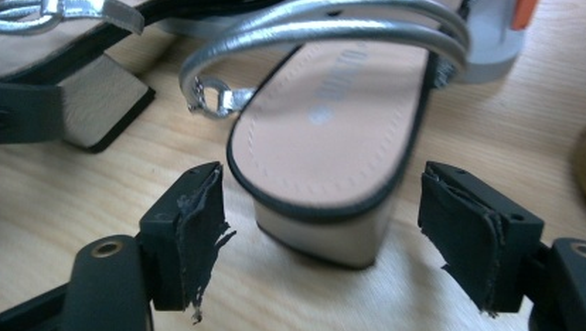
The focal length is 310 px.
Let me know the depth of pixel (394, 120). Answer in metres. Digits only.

0.086

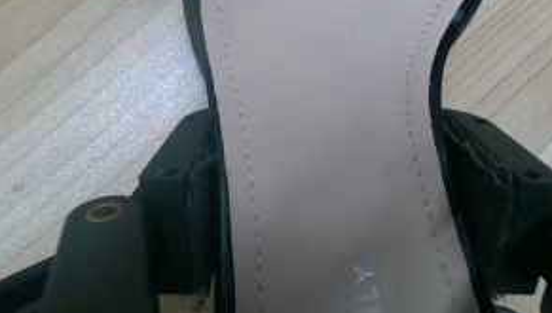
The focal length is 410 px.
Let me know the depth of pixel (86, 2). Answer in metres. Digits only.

0.110

